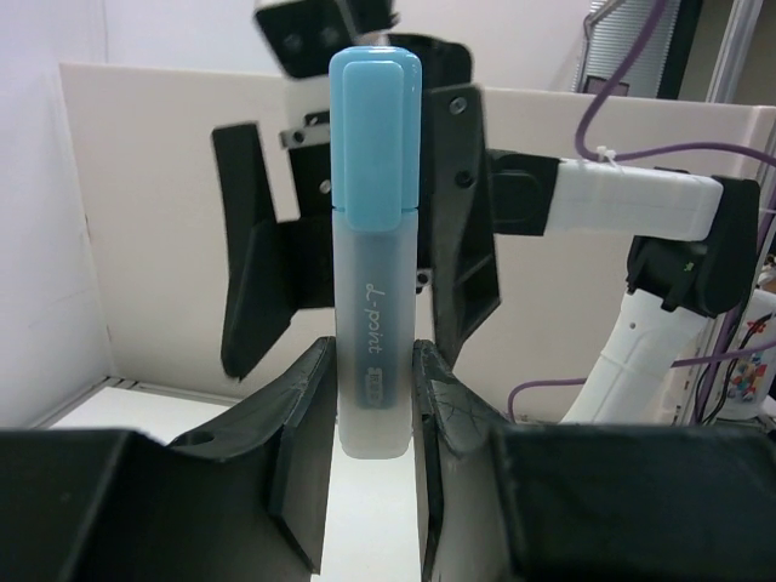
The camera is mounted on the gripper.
[request] Quick one: is the blue cap under 9 millimetres wide? (yes/no)
[reply] No.
[request] What's the physical length of the blue cap, in millimeters?
[reply] 44 millimetres.
[request] Looking at this photo, what's the depth of the blue cap, in millimeters?
[reply] 112 millimetres.
